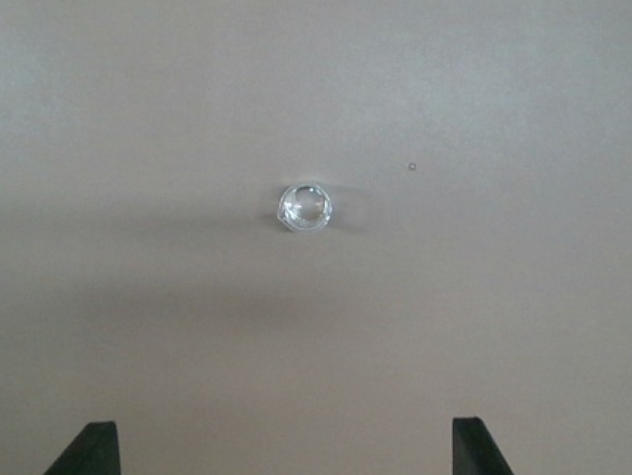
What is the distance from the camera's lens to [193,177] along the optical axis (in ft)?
2.007

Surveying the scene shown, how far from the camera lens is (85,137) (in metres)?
0.610

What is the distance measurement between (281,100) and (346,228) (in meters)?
0.152

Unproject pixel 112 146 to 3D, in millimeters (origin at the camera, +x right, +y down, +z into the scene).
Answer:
(-218, -98, 610)

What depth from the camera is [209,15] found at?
0.584 metres

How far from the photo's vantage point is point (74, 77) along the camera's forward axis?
600mm

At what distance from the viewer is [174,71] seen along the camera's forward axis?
59.4 centimetres

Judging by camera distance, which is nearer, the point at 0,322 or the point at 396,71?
the point at 396,71

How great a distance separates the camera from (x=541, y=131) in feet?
1.941

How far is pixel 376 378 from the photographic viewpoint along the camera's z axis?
0.642 meters

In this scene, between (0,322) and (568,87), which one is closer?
(568,87)

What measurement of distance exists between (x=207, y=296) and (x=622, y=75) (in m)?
0.500

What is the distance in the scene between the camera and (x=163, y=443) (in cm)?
66.4

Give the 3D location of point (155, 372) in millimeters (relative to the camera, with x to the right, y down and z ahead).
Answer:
(-182, 153, 650)

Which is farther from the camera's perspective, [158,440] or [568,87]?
[158,440]

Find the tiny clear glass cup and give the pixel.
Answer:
[304,209]

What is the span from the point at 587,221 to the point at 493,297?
0.130 meters

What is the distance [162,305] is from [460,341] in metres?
0.333
